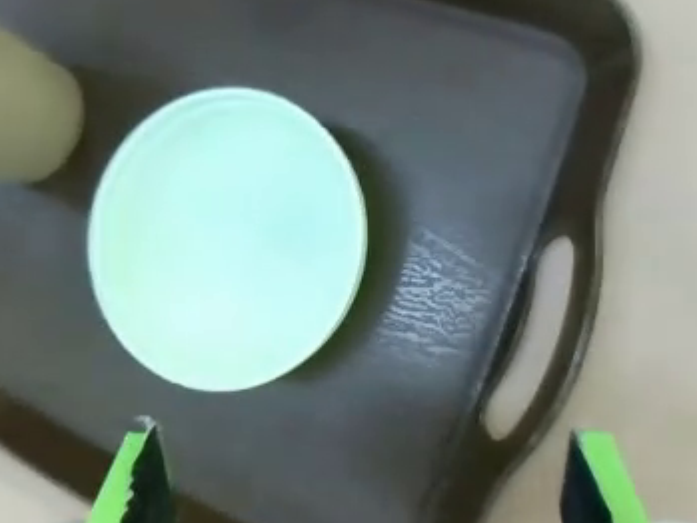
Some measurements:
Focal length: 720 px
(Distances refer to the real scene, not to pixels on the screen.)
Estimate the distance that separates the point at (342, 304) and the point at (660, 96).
About 16.1 cm.
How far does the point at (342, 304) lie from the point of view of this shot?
25.5 cm or so.
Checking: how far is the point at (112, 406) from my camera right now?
That's 34.2 cm.
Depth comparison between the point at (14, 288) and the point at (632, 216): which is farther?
The point at (14, 288) is the farther one.
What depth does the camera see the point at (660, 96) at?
28.2 cm, roughly.
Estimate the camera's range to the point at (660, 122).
Around 28.2 cm.
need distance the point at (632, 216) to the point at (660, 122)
roughly 4.2 cm
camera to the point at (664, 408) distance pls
I'd estimate 27.7 cm.
